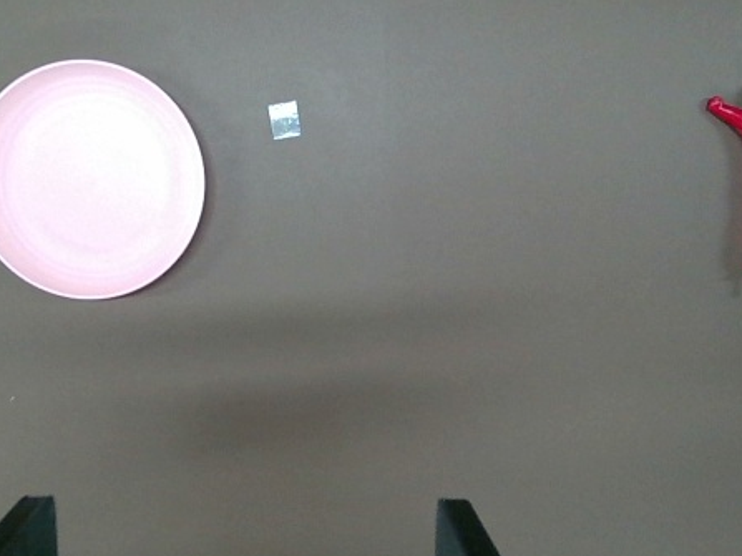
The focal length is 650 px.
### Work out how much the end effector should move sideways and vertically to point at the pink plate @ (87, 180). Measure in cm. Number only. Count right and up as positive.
-16.4, +10.5

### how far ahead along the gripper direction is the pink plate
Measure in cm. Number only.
39.9

